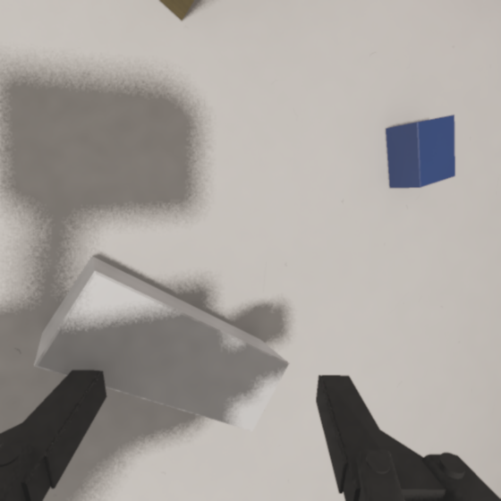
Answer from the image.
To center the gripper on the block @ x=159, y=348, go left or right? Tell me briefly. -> Left, judging by the image.
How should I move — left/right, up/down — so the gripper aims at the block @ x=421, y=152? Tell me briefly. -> The move is 0.10 m to the right and 0.06 m up.
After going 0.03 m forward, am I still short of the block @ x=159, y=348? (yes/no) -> No.
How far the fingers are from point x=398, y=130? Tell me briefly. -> About 0.15 m from point x=398, y=130.
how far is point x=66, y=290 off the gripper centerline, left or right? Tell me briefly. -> 0.05 m to the left to line up with point x=66, y=290.
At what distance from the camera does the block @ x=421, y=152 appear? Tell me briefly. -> The camera is 0.16 m from the block @ x=421, y=152.
